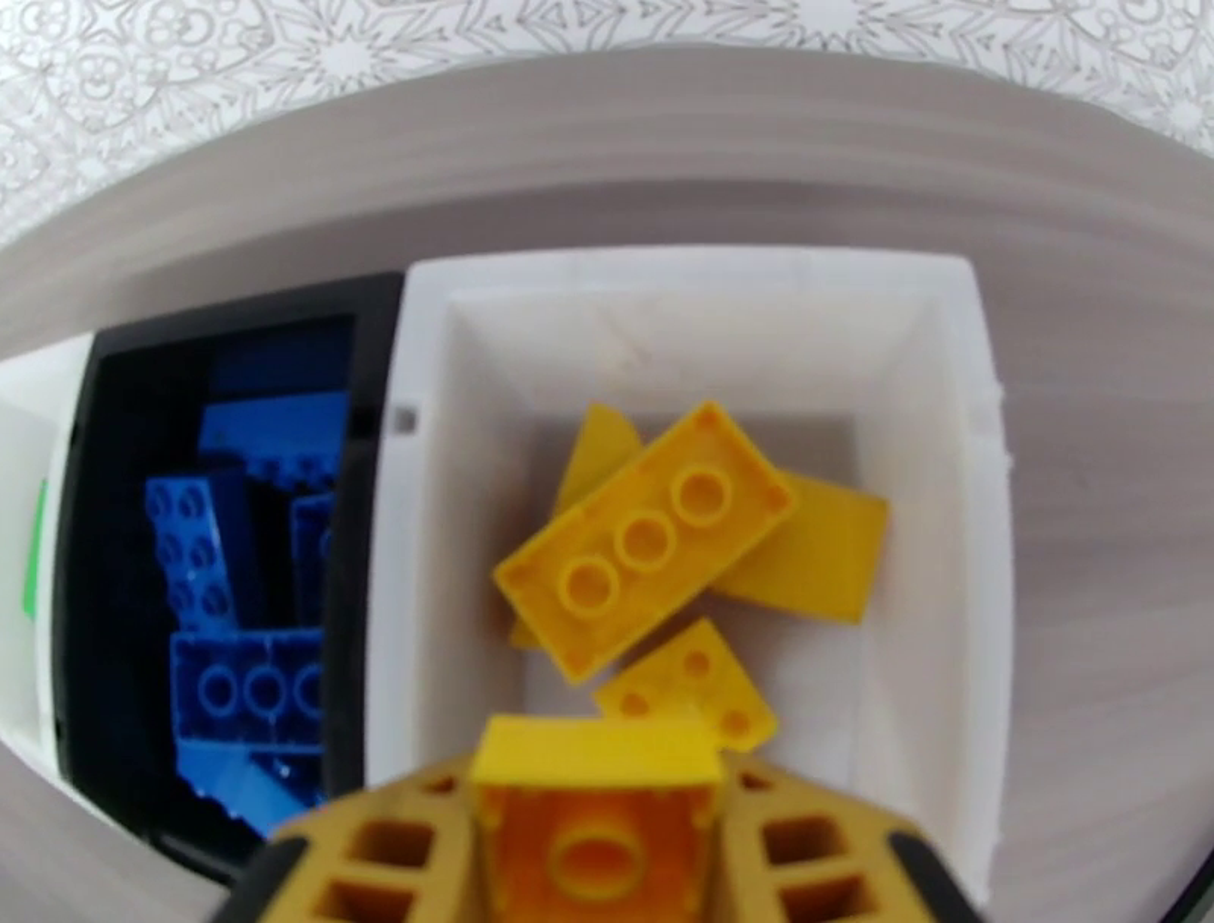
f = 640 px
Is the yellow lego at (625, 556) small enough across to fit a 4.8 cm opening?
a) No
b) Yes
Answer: b)
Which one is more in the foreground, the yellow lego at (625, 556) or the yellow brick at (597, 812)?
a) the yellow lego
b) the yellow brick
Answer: b)
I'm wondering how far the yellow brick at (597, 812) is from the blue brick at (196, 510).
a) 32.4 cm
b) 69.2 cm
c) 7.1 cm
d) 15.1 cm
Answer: d)
